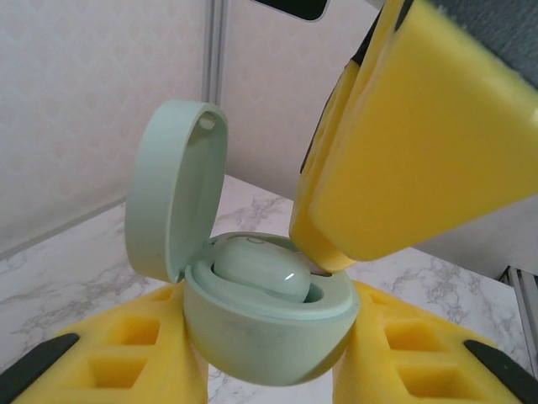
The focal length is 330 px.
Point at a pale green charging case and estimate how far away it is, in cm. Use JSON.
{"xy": [260, 337], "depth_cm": 6.4}
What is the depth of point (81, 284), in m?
0.45
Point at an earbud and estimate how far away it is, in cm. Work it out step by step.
Pixel: (267, 268)
Endpoints: (218, 251), (311, 280)
Apparent size = √((311 - 218)² + (280 - 251)²) = 97 px
Actual size ≈ 2.3 cm
Distance = focal length × actual size / apparent size = 330 × 2.3 / 97 = 7.8 cm
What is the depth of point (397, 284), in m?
0.55
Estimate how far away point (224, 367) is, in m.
0.07
